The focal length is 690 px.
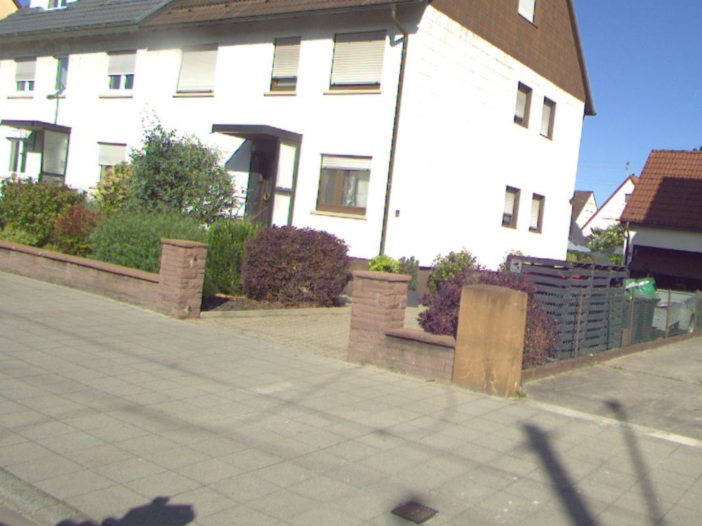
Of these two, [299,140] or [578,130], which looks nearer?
[299,140]

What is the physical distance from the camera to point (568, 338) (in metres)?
8.04

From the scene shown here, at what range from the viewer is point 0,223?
17973 mm

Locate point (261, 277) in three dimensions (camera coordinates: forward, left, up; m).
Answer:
(11.26, 1.36, -0.22)

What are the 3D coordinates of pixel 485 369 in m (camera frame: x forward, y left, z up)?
(6.33, -1.26, -0.96)

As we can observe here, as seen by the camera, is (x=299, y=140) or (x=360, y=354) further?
(x=299, y=140)

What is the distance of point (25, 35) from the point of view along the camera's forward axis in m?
23.6

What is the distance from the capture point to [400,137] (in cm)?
1470

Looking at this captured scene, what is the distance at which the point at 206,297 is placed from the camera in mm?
11178

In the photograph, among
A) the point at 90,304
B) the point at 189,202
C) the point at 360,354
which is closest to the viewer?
the point at 360,354

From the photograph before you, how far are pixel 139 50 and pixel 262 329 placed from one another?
14.2 metres

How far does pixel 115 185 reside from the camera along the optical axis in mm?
16558

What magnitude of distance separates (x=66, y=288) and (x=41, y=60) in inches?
631

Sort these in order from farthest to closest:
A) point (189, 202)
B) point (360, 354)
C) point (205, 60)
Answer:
point (205, 60), point (189, 202), point (360, 354)

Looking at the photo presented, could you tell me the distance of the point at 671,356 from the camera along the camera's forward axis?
32.5 feet

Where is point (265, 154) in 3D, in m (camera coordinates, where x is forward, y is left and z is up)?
(17.57, 2.03, 2.59)

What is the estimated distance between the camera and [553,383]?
7.17 metres

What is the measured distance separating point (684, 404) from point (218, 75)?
15.2 m

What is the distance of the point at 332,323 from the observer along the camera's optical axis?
1085cm

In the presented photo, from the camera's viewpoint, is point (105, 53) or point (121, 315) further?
point (105, 53)

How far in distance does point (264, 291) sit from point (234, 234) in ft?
3.49

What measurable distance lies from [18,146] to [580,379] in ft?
76.0

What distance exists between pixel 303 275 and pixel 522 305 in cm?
532
